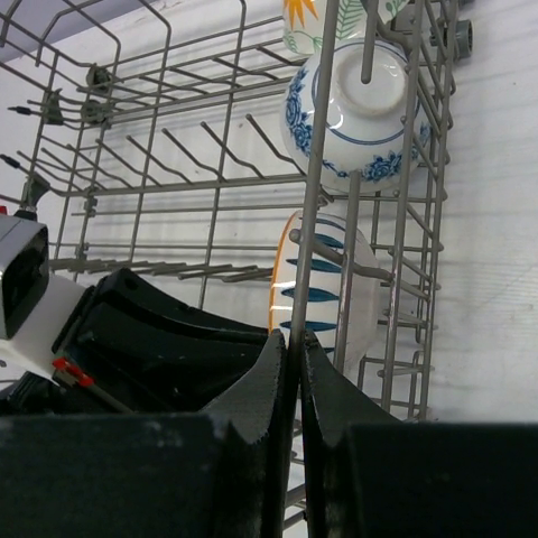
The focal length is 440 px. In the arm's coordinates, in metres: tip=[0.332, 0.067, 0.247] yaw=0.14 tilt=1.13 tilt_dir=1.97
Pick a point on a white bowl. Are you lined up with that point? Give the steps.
White bowl: at (364, 126)
Spot straight below the gripper: (438, 347)
Error right in the image ≈ -0.017 m
Error up in the image ≈ 0.139 m
Image right, in the arm's axes = (cos(yaw), sin(yaw)) = (cos(0.14), sin(0.14)) = (0.990, 0.140)
Image up, in the arm's axes = (-sin(yaw), cos(yaw)) = (-0.140, 0.990)
Move = error right * image right + error up * image up = -0.017 * (0.990, 0.140) + 0.139 * (-0.140, 0.990) = (-0.036, 0.135) m
Goal = tip + move = (0.332, 0.067) + (-0.036, 0.135) = (0.296, 0.202) m
Length of the move = sqrt((-0.036)^2 + 0.135^2) = 0.140 m
Lined up (within 0.02 m)? 0.140 >= 0.02, so no
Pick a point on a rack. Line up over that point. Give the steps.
Rack: at (152, 146)
Spot straight below the gripper: (438, 347)
Error right in the image ≈ -0.317 m
Error up in the image ≈ 0.240 m
Image right, in the arm's axes = (cos(yaw), sin(yaw)) = (cos(0.14), sin(0.14)) = (0.990, 0.140)
Image up, in the arm's axes = (-sin(yaw), cos(yaw)) = (-0.140, 0.990)
Move = error right * image right + error up * image up = -0.317 * (0.990, 0.140) + 0.240 * (-0.140, 0.990) = (-0.347, 0.193) m
Goal = tip + move = (0.332, 0.067) + (-0.347, 0.193) = (-0.015, 0.260) m
Length of the move = sqrt((-0.347)^2 + 0.193^2) = 0.397 m
Already lined up (within 0.02 m)? 0.397 >= 0.02, so no
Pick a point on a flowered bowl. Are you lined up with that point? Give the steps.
Flowered bowl: at (297, 25)
Spot straight below the gripper: (438, 347)
Error right in the image ≈ -0.078 m
Error up in the image ≈ 0.252 m
Image right, in the arm's axes = (cos(yaw), sin(yaw)) = (cos(0.14), sin(0.14)) = (0.990, 0.140)
Image up, in the arm's axes = (-sin(yaw), cos(yaw)) = (-0.140, 0.990)
Move = error right * image right + error up * image up = -0.078 * (0.990, 0.140) + 0.252 * (-0.140, 0.990) = (-0.113, 0.239) m
Goal = tip + move = (0.332, 0.067) + (-0.113, 0.239) = (0.219, 0.306) m
Length of the move = sqrt((-0.113)^2 + 0.239^2) = 0.264 m
Lined up (within 0.02 m)? 0.264 >= 0.02, so no
